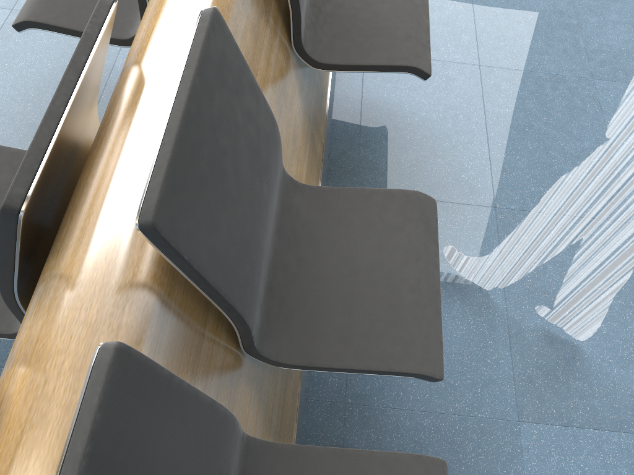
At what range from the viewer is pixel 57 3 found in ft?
5.61

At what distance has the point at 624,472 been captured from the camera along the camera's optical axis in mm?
1495

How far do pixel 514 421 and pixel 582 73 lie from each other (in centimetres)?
158

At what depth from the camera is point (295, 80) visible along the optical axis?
167cm

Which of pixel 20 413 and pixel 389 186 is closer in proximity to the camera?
pixel 20 413

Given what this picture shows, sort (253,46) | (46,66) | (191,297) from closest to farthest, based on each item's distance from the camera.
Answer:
(191,297)
(253,46)
(46,66)

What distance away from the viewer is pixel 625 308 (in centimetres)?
176

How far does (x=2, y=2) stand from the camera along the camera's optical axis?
7.55 feet

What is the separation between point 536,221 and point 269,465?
894 mm

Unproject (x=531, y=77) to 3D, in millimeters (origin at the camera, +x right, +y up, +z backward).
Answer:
(903, 674, -2312)

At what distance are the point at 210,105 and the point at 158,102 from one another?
0.13 m

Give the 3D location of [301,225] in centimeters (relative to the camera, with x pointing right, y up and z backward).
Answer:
(-4, 3, -138)

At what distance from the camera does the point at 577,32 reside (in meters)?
2.50

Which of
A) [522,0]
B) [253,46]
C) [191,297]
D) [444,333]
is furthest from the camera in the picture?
[522,0]

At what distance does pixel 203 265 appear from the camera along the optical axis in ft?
2.85

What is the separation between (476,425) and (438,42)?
63.7 inches

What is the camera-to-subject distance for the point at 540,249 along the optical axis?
4.88ft

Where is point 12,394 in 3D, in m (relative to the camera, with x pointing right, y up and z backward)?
(-0.40, -0.21, -0.73)

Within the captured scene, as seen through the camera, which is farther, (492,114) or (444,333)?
(492,114)

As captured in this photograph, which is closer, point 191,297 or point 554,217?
point 191,297

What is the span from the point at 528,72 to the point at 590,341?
120 cm

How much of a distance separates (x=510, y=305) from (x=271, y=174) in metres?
0.96

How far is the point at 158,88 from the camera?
1.03 m
